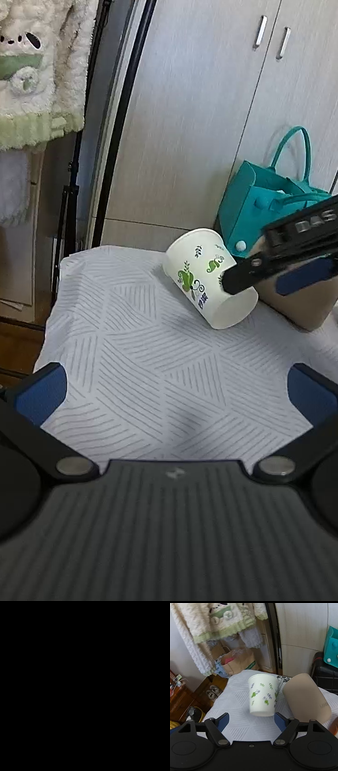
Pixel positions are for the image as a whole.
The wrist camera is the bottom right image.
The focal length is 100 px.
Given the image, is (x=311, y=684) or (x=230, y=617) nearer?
(x=311, y=684)

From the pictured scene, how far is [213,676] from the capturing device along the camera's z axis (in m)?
1.446

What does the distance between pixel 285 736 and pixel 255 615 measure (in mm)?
689

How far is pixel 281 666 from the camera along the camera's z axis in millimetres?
1132

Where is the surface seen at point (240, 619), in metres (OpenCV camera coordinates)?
(-0.062, -0.338, 0.389)

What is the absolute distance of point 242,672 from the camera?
1.039 ft

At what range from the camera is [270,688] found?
0.196 meters

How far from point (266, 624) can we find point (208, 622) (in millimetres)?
600

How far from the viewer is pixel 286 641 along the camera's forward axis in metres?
0.664

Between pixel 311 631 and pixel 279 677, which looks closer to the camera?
pixel 279 677

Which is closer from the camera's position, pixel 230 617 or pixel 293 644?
pixel 230 617

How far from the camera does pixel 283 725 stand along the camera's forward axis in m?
0.097

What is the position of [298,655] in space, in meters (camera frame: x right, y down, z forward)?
(0.374, -0.262, 0.710)

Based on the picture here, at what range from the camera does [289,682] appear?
0.616 feet

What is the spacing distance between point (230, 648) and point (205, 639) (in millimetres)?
898

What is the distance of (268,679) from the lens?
0.203 m

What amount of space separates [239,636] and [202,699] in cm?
85.9
